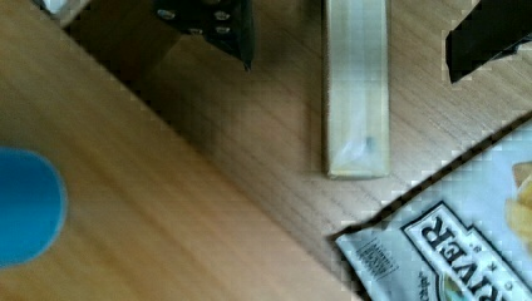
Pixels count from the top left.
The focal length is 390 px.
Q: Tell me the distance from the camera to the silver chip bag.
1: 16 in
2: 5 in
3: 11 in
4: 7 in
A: 4
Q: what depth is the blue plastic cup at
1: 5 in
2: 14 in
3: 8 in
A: 1
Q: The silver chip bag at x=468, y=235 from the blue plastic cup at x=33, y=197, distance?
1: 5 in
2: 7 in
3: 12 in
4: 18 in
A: 2
